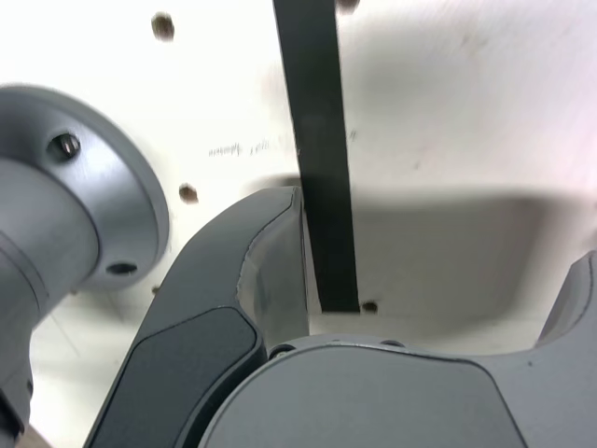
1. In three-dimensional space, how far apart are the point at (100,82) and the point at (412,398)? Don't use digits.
fifteen centimetres
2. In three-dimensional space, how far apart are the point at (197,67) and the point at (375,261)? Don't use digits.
eleven centimetres
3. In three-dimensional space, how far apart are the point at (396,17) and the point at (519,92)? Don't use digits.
five centimetres
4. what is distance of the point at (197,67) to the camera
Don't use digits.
thirteen centimetres
